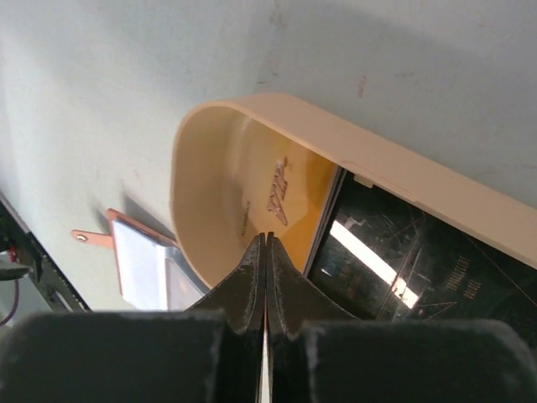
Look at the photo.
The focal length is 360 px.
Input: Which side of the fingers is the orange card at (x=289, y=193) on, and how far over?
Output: 1.1 centimetres right
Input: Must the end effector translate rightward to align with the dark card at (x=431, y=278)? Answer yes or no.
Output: yes
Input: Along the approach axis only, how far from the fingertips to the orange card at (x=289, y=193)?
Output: 3.4 centimetres
